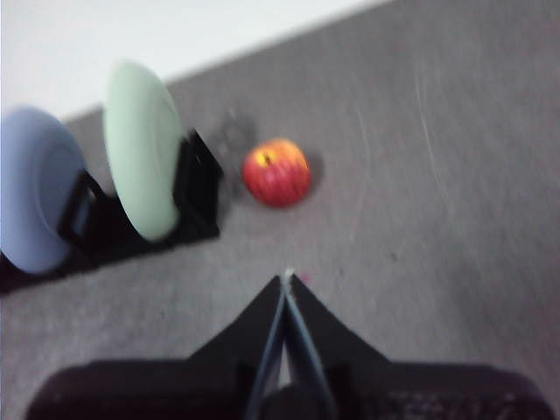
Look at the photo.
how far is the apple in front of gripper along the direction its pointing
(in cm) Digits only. 28.3
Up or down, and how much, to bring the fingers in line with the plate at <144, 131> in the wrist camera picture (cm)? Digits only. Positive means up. 0.7
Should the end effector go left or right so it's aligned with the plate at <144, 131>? left
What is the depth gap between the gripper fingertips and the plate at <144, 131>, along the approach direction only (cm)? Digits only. 25.1
